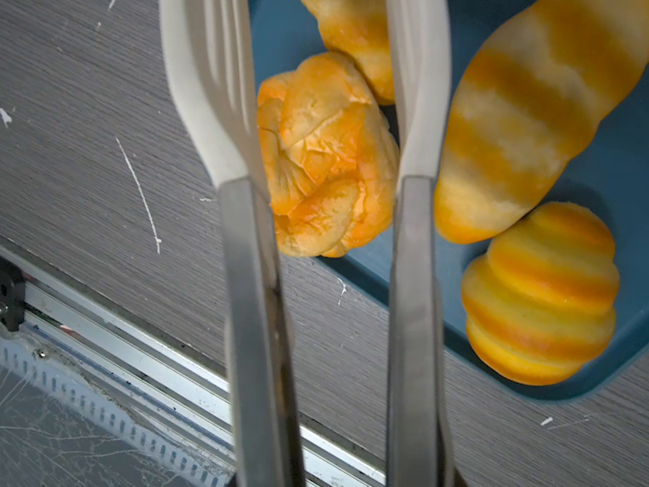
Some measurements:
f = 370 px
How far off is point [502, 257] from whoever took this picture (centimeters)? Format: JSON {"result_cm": 17.1}
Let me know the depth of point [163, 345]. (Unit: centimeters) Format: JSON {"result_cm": 30.8}
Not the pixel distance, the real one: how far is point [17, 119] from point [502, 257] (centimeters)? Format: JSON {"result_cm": 33.7}
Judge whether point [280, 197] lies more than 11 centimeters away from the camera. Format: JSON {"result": true}
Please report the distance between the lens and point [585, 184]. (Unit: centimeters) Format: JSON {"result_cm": 17.3}
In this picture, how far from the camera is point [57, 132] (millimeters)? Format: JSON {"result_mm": 273}
